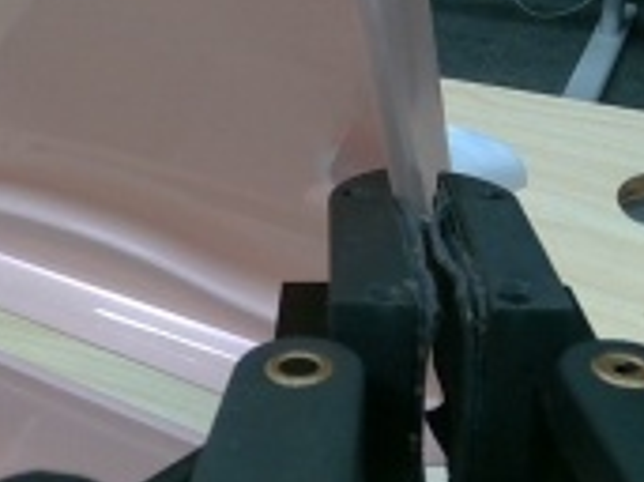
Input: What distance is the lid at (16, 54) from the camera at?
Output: ~7.2 in
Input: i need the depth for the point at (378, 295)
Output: ~3.1 in
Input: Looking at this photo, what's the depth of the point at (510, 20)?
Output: ~71.4 in
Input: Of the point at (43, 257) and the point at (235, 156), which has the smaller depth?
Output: The point at (235, 156)
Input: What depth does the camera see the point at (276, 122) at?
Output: ~6.2 in
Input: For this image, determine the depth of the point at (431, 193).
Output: ~4.3 in
